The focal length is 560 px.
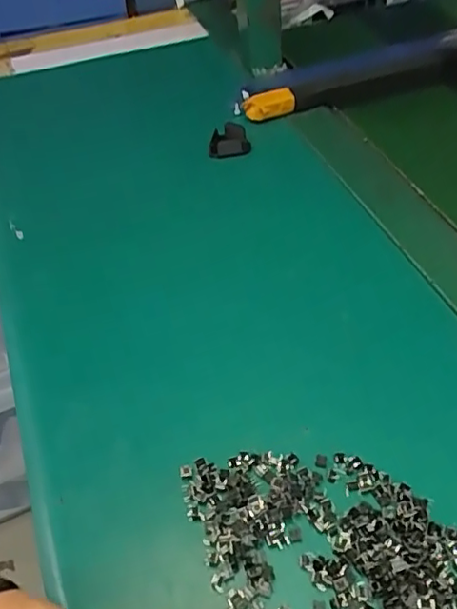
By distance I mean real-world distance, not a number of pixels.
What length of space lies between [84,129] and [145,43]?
154 millimetres

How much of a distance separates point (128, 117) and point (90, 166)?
123 mm

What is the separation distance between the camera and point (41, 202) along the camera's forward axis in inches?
40.31

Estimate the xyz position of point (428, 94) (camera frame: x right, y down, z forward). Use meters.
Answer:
(0.232, -0.242, 0.656)

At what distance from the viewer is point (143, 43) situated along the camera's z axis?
73.3 cm

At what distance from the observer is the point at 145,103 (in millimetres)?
831

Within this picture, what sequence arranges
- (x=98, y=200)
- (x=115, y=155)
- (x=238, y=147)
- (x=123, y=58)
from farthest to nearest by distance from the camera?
(x=98, y=200) → (x=115, y=155) → (x=123, y=58) → (x=238, y=147)

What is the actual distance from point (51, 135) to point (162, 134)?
0.17 m

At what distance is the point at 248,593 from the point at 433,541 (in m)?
0.10

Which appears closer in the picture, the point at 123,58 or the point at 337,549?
the point at 337,549

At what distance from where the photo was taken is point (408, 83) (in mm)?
644

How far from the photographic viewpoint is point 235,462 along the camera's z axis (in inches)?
12.79

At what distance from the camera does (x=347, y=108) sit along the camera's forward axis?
0.63 m

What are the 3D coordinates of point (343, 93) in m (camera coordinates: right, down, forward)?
(0.124, -0.227, 0.615)

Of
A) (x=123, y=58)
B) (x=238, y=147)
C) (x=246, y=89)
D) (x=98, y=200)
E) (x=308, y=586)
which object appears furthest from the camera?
(x=98, y=200)

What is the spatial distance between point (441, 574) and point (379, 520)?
39mm

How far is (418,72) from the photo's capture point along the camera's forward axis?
0.64 metres

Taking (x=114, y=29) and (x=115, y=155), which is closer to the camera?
(x=114, y=29)

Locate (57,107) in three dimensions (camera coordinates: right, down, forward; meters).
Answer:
(-0.220, -0.254, 0.749)

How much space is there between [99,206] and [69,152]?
160 millimetres

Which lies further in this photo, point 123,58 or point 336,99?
point 123,58

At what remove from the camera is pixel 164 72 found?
804 millimetres

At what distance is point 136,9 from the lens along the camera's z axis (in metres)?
0.81
